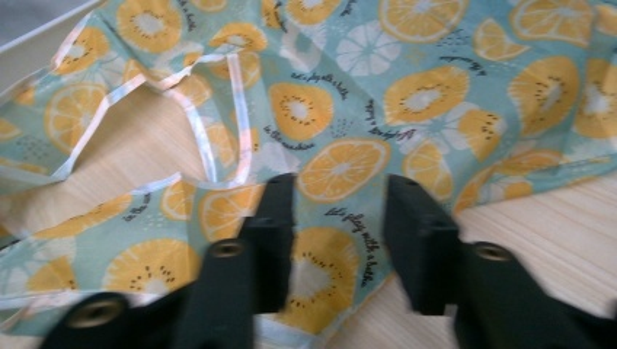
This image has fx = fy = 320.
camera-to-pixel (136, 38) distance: 24.4cm
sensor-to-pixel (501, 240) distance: 16.4cm
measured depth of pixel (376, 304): 15.6cm
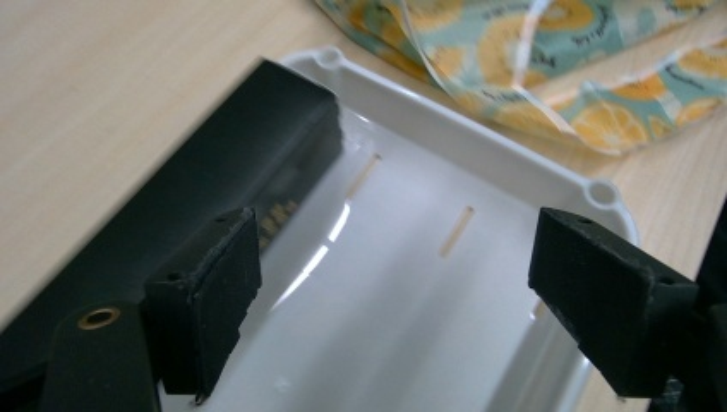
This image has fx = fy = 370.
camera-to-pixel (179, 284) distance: 6.3cm
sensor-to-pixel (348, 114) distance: 24.4cm
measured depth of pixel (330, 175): 22.8cm
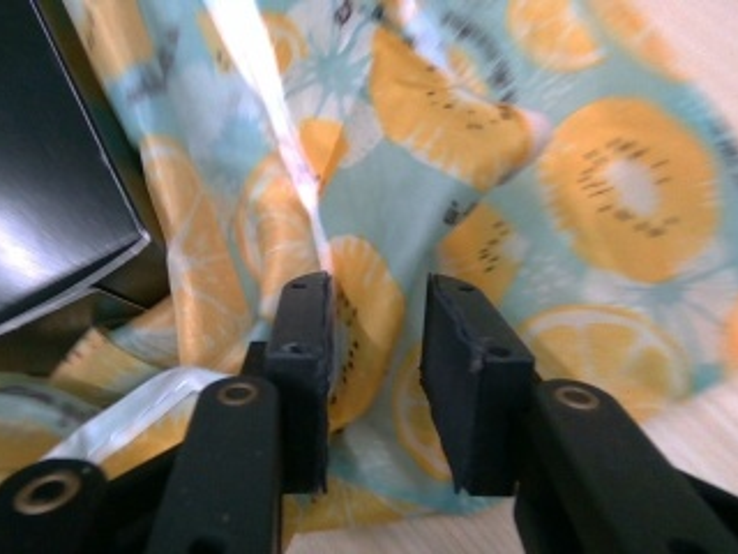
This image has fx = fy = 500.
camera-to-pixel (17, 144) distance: 9.0cm
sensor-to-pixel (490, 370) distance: 7.2cm
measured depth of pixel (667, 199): 13.8cm
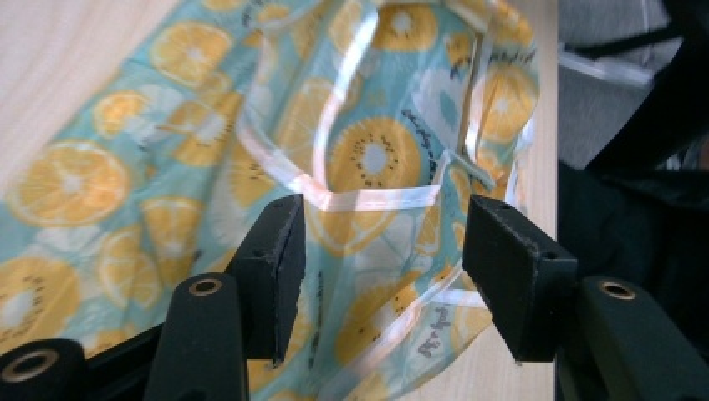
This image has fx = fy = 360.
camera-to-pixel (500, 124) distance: 20.4cm
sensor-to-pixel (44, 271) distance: 16.7cm
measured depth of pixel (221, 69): 23.2cm
